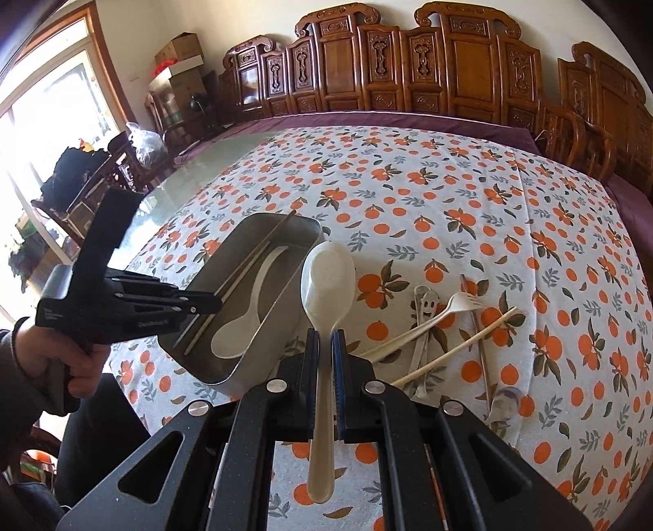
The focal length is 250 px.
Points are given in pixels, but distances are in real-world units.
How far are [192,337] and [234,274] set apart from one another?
0.10 metres

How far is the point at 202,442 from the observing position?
54mm

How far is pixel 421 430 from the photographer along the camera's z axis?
0.06 meters

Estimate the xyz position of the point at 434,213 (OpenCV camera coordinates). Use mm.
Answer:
(156, -89, 329)

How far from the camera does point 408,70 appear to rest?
2.844 feet

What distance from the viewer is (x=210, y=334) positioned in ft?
0.90

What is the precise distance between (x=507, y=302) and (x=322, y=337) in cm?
22.2

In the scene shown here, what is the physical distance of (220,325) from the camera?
279 millimetres

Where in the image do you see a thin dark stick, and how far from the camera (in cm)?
[476, 326], 21.5 cm

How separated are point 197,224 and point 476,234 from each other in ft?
1.59

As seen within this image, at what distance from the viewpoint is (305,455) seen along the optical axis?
0.17 meters

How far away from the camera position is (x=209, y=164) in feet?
2.29

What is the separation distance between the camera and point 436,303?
23.5 cm

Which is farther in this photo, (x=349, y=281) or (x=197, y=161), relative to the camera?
(x=197, y=161)

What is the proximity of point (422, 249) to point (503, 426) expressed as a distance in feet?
0.72

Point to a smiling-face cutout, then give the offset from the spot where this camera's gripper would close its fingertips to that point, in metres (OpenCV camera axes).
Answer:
[424, 304], offset (0.100, -0.007, 0.112)

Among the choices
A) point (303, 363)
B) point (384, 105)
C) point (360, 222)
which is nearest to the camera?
point (303, 363)

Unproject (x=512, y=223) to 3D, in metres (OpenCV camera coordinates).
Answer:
(0.274, -0.076, 0.286)

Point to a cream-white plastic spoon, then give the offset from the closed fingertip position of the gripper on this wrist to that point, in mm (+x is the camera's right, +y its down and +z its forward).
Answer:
(326, 278), offset (0, -35, 9)

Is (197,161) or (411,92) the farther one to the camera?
(411,92)
